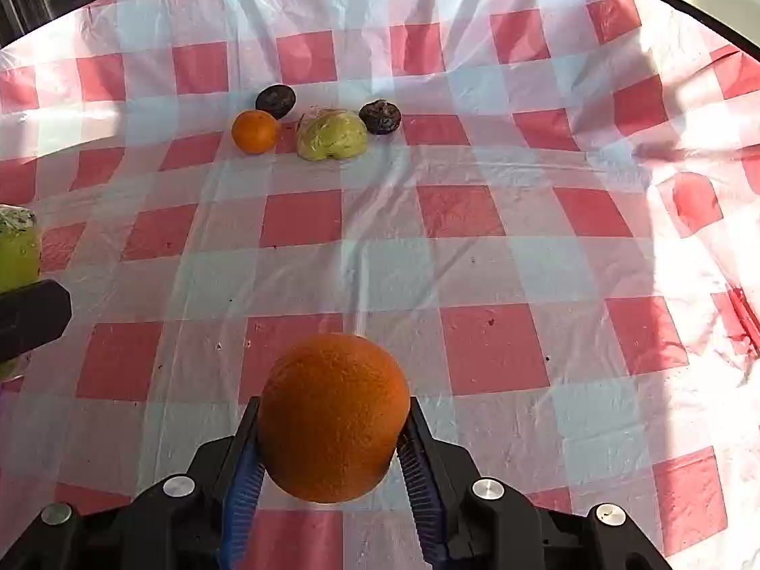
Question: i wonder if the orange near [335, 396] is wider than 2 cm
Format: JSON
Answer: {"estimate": true}

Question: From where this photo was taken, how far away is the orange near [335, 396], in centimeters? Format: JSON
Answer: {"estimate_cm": 9.5}

